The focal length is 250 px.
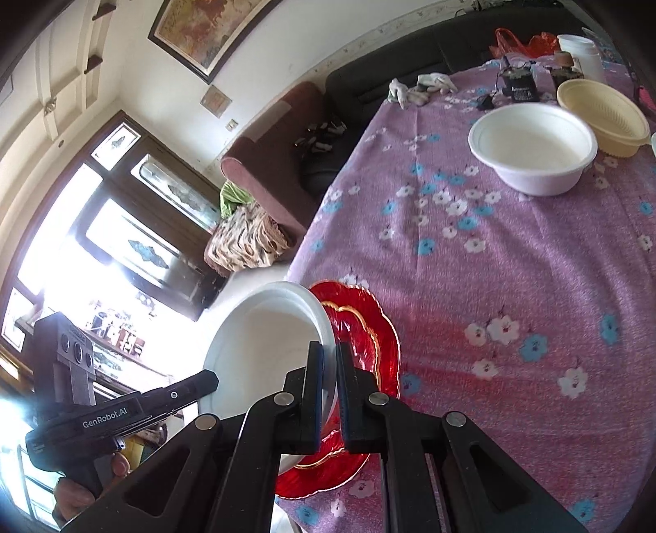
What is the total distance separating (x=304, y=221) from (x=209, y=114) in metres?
1.804

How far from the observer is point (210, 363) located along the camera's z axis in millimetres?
186

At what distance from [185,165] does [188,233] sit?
945 millimetres

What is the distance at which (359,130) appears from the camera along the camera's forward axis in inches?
53.26

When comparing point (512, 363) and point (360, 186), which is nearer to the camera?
point (512, 363)

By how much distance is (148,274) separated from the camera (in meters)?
2.433

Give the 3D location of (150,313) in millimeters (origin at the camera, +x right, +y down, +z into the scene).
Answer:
(-2296, 397, 2745)

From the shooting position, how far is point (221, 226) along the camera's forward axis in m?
2.580

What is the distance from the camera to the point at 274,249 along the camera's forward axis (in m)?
1.750

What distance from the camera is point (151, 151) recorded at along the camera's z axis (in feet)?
7.687

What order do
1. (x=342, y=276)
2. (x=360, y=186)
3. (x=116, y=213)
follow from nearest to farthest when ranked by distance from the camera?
(x=342, y=276) < (x=360, y=186) < (x=116, y=213)

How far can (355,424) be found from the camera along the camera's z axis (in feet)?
0.224

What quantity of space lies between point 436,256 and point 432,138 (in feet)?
0.810

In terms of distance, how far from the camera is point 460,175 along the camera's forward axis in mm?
261

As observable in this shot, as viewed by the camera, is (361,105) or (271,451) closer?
(271,451)

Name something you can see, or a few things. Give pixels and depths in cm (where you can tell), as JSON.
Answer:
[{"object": "red bag", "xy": [543, 46]}, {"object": "red plate", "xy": [361, 340], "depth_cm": 21.2}]

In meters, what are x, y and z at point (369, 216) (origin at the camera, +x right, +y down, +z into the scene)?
(0.063, -0.092, 0.335)

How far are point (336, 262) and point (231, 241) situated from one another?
1.931m
